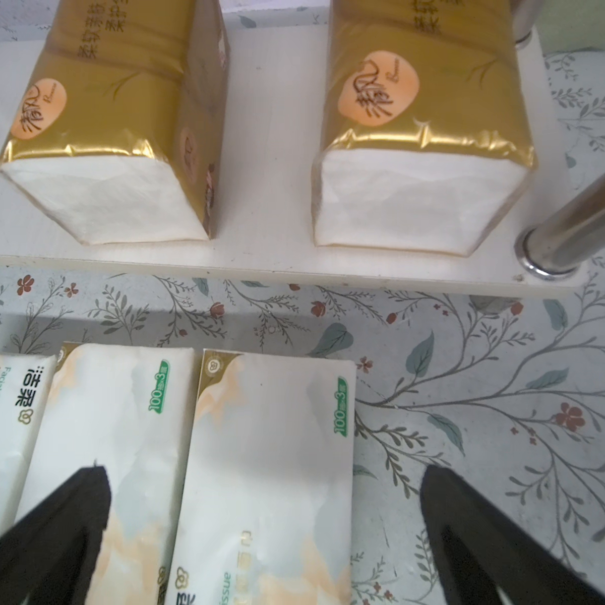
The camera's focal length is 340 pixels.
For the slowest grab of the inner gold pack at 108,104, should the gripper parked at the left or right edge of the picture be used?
right
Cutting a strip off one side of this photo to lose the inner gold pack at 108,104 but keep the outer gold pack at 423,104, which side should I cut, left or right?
left
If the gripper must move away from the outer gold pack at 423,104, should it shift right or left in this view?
left
